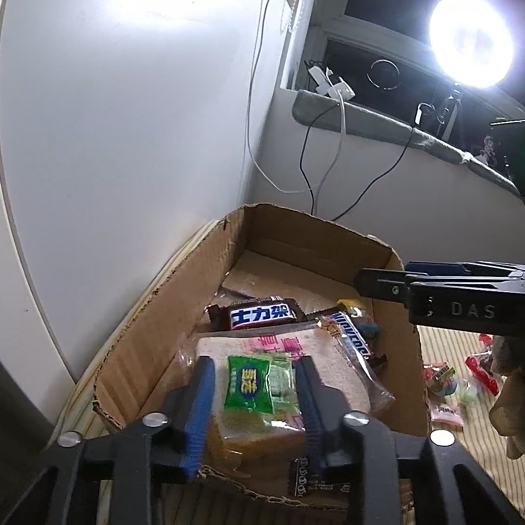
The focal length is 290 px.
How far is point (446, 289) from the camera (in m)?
0.11
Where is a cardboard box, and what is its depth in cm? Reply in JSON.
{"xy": [262, 251], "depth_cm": 32.6}
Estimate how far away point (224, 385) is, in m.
0.16
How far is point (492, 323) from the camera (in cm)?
9.2
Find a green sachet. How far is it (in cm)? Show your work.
Position in the image: (249, 392)
Endpoints: (228, 382), (268, 385)
Apparent size = √((268 - 228)² + (385 - 382)²) = 40 px
True size ≈ 2.2 cm
Depth = focal length × true size / apparent size = 290 × 2.2 / 40 = 15.9 cm
